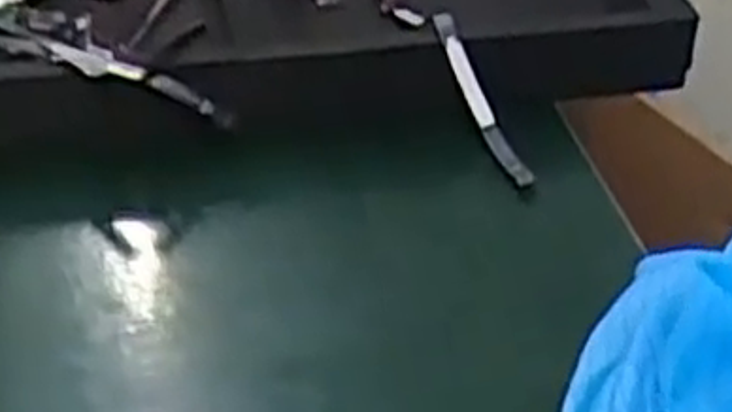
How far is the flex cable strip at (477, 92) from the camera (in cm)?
51.4
